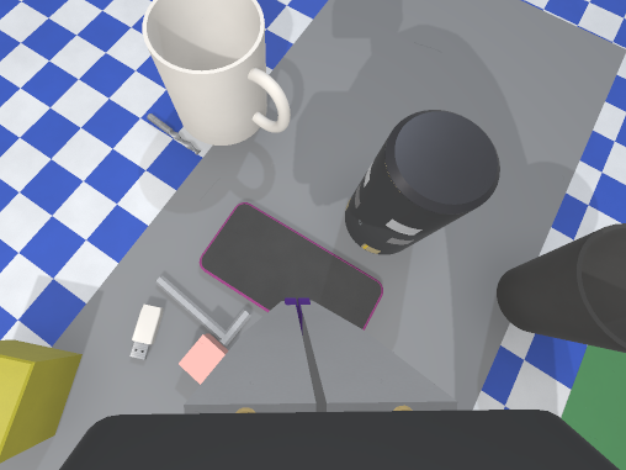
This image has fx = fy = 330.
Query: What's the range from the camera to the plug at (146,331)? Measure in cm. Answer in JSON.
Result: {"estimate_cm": 25.6}
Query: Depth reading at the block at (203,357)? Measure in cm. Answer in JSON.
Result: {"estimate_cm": 24.1}
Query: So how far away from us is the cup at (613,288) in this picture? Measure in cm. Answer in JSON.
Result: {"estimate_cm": 27.1}
